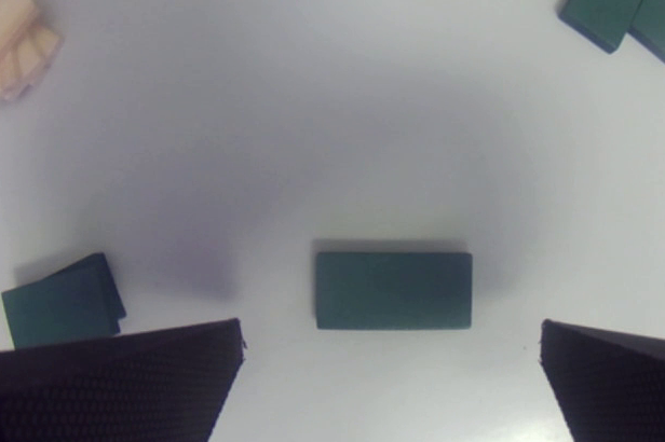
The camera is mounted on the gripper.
Q1. how wide the single dark green brick is?
A1. approx. 21 millimeters

Q2. camera to the single dark green brick distance pls
A2. approx. 132 millimeters

Q3. how long the single dark green brick is?
A3. approx. 42 millimeters

